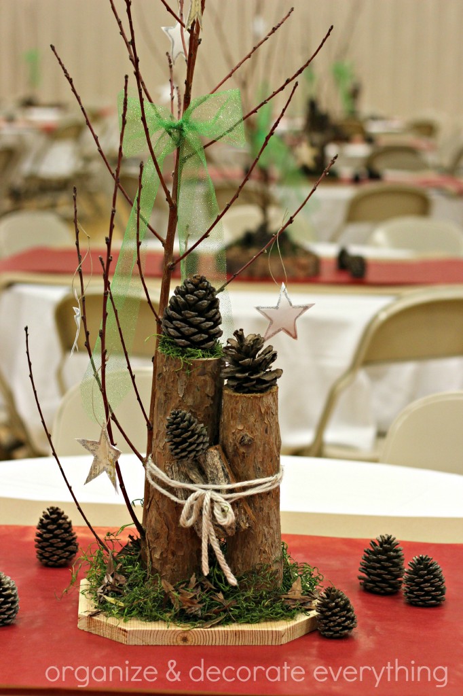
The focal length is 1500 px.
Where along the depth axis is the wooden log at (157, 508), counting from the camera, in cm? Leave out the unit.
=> 168
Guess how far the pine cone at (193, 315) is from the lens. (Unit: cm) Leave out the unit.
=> 165
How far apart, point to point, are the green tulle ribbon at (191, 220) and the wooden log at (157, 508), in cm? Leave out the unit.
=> 33
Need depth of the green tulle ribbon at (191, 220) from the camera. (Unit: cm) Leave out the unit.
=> 173
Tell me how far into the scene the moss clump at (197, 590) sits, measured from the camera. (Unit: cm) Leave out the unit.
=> 166
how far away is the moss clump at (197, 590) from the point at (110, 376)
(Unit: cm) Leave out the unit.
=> 27
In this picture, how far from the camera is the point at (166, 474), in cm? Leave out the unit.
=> 166
